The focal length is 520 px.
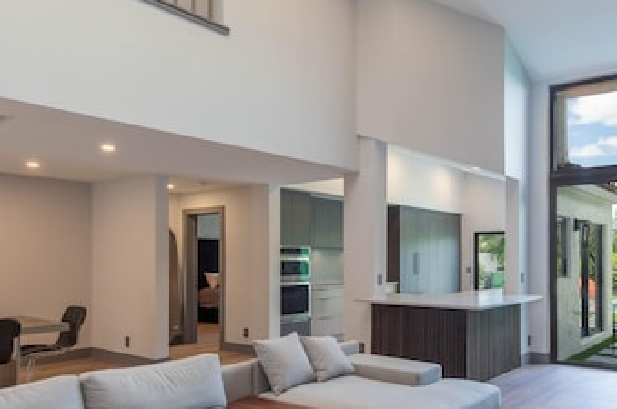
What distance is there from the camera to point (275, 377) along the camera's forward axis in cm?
369

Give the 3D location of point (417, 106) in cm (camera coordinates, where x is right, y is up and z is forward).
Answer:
(120, 104, 569)

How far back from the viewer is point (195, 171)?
20.8ft

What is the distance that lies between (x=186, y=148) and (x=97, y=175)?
2.67 m

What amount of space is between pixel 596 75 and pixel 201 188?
18.4 feet

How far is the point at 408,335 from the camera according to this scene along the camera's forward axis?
17.6ft

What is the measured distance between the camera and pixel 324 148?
547cm

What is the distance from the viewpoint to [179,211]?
28.9ft

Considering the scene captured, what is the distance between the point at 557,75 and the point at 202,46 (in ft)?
14.9

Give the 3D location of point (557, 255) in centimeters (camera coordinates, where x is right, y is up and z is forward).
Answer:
(326, -66, 648)

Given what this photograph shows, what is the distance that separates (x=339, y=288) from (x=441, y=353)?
10.8 ft

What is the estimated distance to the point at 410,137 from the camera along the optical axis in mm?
5619

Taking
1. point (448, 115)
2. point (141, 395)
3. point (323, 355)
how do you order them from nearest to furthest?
point (141, 395) < point (323, 355) < point (448, 115)

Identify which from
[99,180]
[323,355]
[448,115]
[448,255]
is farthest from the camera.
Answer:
[448,255]

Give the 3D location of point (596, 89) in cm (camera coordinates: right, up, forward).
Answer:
(361, 142, 638)

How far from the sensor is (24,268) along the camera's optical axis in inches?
277

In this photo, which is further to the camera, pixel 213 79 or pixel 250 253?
pixel 250 253

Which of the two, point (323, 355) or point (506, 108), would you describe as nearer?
point (323, 355)

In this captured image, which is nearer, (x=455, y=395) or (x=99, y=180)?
(x=455, y=395)

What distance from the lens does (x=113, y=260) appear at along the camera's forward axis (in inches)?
286

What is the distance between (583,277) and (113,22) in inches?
234

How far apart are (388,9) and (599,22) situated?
2.22 metres

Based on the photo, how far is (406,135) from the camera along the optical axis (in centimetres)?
562
